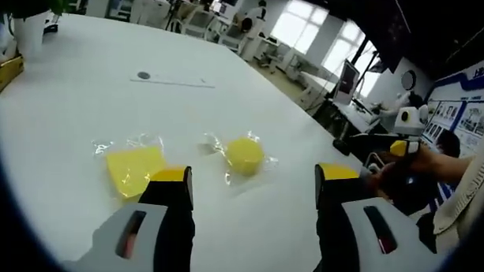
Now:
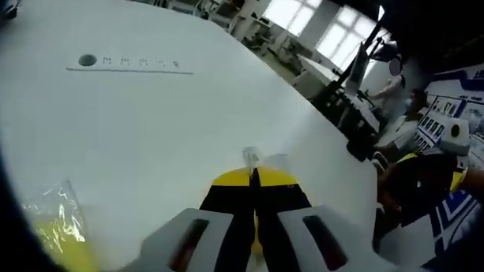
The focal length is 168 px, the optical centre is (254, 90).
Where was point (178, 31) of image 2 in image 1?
[200, 56]
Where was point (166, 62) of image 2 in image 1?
[196, 79]
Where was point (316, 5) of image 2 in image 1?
[320, 22]
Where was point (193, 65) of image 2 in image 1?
[214, 81]
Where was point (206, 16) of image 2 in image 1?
[217, 38]
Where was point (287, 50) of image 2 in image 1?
[294, 68]
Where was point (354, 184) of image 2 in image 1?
hidden
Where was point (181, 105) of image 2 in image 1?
[209, 105]
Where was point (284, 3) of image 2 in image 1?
[290, 21]
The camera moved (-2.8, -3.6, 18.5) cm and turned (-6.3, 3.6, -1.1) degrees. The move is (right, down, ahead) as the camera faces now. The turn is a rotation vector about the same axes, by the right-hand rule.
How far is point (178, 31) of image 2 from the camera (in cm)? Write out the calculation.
In image 1: (200, 56)
Lens distortion: too large to triangulate
Depth by eye ≈ 54.9 cm
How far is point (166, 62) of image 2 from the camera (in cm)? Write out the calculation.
In image 1: (196, 79)
Lens distortion: too large to triangulate
Depth by eye ≈ 34.6 cm
